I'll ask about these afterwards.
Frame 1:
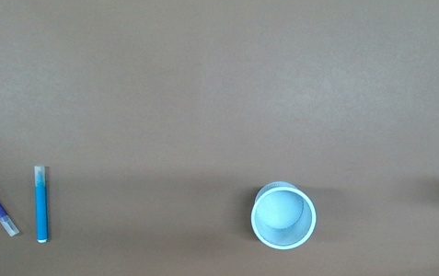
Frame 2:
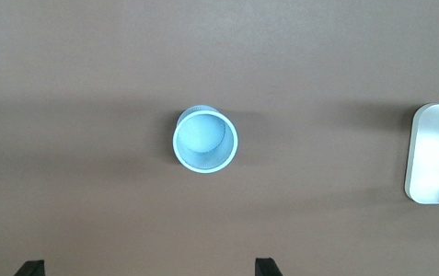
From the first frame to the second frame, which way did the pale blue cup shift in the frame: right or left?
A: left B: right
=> A: left
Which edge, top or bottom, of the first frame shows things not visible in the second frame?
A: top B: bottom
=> A: top
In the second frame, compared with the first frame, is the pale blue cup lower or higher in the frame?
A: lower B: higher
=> B: higher
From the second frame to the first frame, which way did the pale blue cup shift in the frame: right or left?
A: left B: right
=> B: right
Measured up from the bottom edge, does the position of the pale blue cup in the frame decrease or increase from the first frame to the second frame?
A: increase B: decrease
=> A: increase
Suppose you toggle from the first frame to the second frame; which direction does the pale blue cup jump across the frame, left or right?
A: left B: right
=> A: left
